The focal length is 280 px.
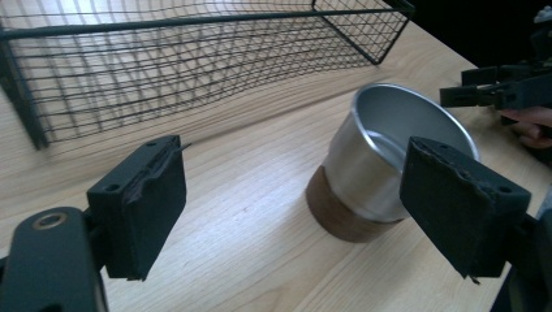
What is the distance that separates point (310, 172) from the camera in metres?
0.229

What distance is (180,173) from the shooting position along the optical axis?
3.94 inches

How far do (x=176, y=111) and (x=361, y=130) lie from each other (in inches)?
5.99

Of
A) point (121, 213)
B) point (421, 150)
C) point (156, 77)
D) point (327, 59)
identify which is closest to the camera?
point (121, 213)

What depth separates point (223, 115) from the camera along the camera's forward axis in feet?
0.790

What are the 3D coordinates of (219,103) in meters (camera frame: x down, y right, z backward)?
(-0.047, -0.050, -0.248)

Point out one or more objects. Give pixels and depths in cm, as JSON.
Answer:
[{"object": "cup", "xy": [383, 161], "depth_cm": 13.6}]

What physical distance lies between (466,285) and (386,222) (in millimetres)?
94

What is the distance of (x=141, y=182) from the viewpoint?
0.075m

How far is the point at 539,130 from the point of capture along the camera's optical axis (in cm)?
31.8

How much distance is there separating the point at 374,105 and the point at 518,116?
0.228 meters

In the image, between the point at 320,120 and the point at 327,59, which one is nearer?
the point at 320,120

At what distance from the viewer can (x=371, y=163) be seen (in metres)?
0.142

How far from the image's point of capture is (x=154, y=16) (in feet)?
0.988

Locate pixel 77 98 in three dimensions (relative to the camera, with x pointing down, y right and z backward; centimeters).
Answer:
(-4.3, -14.7, -20.7)

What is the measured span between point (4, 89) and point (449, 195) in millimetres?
198

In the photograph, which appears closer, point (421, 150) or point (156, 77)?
point (421, 150)

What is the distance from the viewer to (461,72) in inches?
15.78
